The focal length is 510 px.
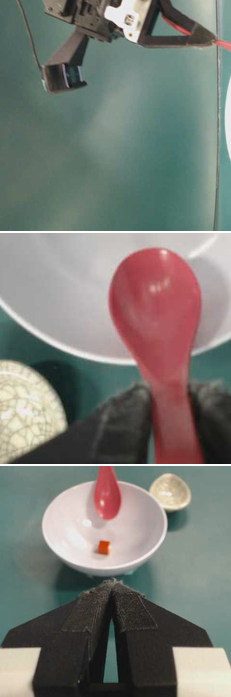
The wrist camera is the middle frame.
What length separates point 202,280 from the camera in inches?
9.51

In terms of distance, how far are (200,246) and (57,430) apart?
0.389 feet

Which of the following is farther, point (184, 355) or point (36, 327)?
point (36, 327)

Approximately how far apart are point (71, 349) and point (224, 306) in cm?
6.8

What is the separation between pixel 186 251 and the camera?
9.99 inches

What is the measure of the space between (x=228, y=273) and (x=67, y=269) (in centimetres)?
7.6

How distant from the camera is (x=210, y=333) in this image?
21.1 centimetres

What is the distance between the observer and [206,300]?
0.761 ft

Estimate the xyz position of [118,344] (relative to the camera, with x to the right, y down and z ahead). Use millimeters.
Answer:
(1, -2, 221)

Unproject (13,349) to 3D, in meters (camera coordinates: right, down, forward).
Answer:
(-0.058, 0.001, 0.292)

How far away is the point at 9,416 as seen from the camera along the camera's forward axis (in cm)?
28.9

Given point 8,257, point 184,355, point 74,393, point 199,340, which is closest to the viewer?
point 184,355

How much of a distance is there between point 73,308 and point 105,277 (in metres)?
0.03

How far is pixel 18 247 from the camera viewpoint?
0.24 metres

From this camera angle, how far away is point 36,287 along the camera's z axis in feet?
0.77

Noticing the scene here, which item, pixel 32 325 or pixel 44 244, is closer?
pixel 32 325

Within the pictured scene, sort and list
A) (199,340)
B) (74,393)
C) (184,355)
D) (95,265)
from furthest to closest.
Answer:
(74,393), (95,265), (199,340), (184,355)

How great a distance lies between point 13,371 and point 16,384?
11 millimetres

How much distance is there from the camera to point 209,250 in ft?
0.81

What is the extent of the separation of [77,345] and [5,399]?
87mm

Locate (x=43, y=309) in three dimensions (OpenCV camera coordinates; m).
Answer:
(-0.031, -0.017, 0.228)

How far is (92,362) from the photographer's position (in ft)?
0.93

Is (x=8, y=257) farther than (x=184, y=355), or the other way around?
(x=8, y=257)
